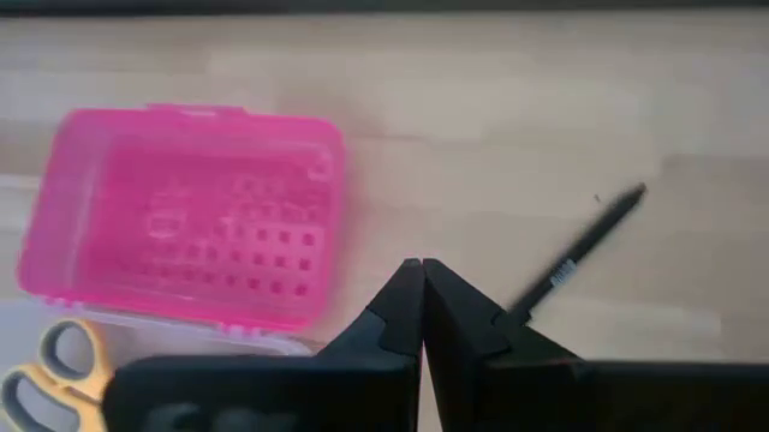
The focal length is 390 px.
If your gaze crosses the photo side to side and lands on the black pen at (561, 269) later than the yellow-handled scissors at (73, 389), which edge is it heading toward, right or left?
right
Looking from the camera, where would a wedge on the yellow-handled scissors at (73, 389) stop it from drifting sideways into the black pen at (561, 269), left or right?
right
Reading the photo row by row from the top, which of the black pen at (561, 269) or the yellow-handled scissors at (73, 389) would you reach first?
the black pen
